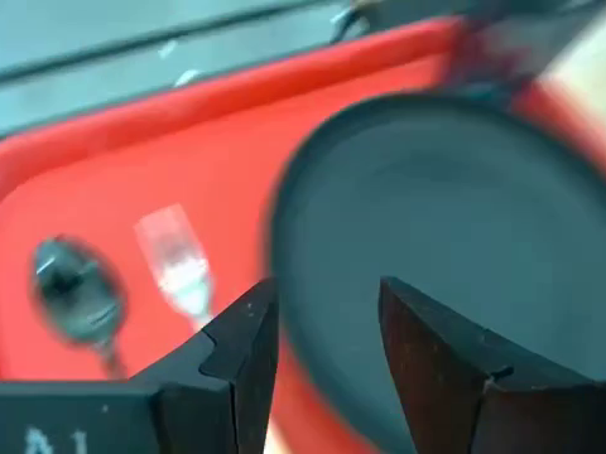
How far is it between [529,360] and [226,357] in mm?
47

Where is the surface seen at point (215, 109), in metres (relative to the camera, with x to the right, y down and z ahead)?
(-0.063, -0.084, 0.291)

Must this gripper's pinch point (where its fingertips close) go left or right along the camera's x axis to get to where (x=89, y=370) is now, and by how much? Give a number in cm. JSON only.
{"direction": "left", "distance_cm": 12.4}

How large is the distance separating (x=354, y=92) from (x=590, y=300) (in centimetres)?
21.5

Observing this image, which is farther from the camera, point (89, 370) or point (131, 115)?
point (131, 115)

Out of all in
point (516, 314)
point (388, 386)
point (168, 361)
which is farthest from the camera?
point (516, 314)

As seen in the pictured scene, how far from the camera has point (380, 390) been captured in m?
0.207

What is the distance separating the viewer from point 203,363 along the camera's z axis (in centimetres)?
6.3

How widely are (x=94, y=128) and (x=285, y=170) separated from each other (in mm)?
130

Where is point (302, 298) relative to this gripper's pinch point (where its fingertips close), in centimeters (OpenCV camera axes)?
(-0.8, 1.9, 11.4)

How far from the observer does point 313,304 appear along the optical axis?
0.223 m

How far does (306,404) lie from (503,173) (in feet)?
0.678

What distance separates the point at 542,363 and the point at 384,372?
164mm

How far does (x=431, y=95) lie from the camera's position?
0.919 feet

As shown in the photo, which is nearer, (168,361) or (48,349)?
(168,361)

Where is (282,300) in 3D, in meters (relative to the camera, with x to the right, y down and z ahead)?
(-0.011, 0.040, 0.220)

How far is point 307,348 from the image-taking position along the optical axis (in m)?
0.214

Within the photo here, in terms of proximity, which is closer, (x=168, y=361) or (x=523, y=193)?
(x=168, y=361)

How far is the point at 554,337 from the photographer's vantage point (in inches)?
9.75

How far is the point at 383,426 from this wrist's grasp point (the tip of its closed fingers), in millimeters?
118

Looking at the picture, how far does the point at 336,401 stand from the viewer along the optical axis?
0.657ft

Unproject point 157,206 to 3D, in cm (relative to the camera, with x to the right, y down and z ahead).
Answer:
(-9.5, -1.4, 26.4)

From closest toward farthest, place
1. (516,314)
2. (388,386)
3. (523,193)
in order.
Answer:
(388,386), (516,314), (523,193)

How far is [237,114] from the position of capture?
29.9 cm

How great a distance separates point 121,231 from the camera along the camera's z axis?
0.834ft

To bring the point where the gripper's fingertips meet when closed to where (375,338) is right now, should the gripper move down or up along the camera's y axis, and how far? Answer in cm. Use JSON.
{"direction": "down", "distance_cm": 4.2}

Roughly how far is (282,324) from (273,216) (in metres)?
0.062
